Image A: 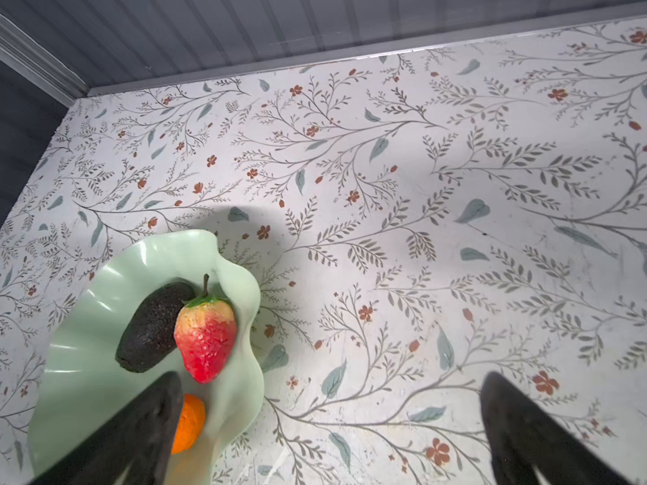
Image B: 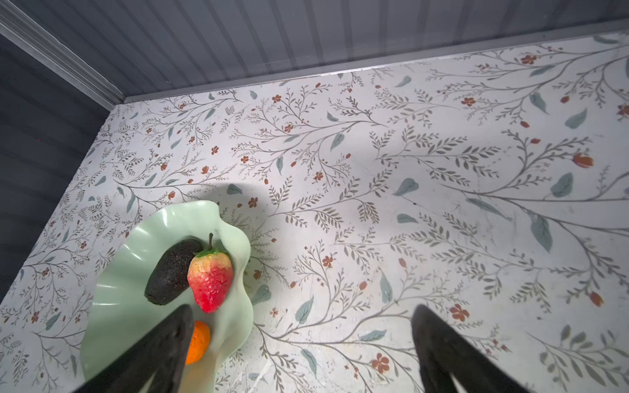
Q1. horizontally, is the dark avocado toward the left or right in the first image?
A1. Left.

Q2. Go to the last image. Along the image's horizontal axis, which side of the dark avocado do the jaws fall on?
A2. Right.

